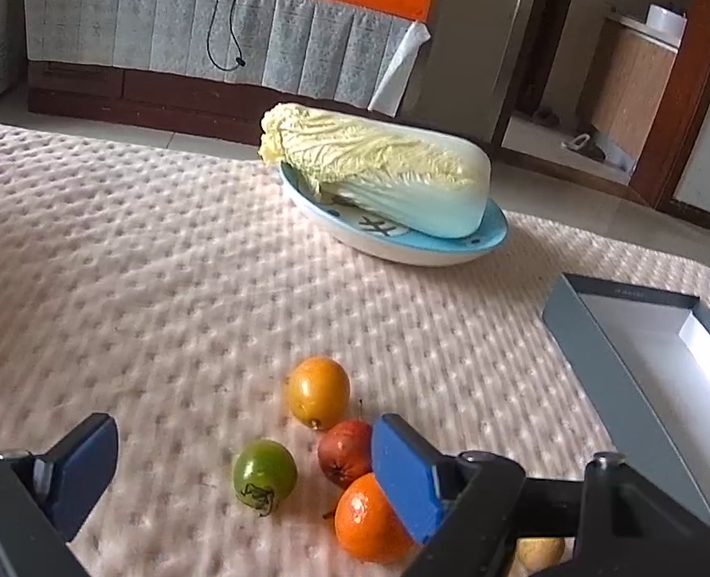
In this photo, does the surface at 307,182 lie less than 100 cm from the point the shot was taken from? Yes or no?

Yes.

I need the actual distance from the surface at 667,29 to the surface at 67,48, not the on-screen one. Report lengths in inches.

114.3

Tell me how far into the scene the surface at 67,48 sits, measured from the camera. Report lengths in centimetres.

154.5

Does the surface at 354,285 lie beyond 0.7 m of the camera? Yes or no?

No.

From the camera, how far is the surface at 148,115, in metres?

1.689

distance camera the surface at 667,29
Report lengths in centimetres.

268.5

